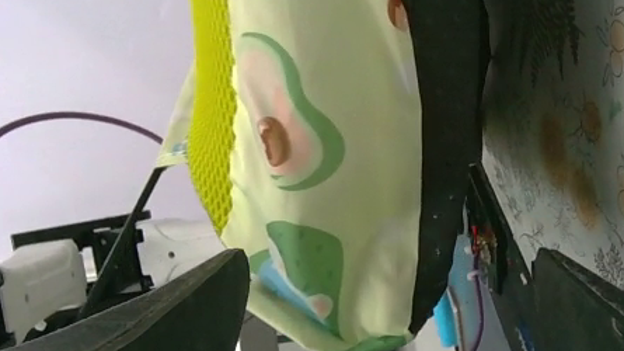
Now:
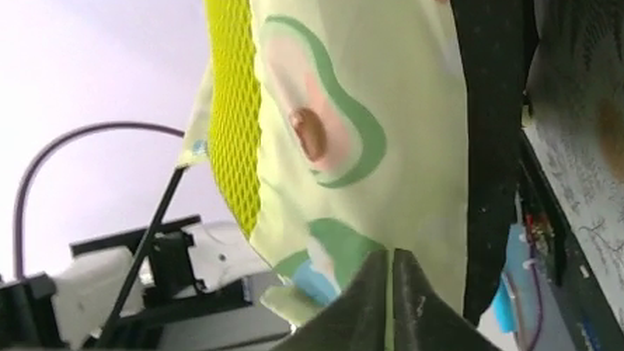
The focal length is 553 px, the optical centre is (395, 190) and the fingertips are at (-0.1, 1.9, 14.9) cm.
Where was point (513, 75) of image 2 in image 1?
[467, 96]
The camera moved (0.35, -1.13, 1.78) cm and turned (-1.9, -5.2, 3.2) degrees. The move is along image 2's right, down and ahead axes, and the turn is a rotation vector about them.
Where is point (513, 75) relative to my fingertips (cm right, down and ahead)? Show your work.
In image 1: (467, 96)
Lens distortion: small
With the camera's turn undone = (467, 96) rotated by (1.9, 5.2, -3.2) degrees = (513, 70)
Disparity in y = 70 - 75 = -5 px, too small to triangulate
Depth by eye: about 18.0 cm
Right of the camera = (x - centre x) * depth / focal length = (513 - 395) * 18.0 / 553 = 3.8 cm
Down from the camera = (y - centre y) * depth / focal length = (75 - 190) * 18.0 / 553 = -3.7 cm
From the fingertips = (right, down, depth) - fingertips = (3.8, -3.7, 18.0) - (-0.1, 1.9, 14.9) = (3.9, -5.6, 3.1) cm
Between the fingers? no
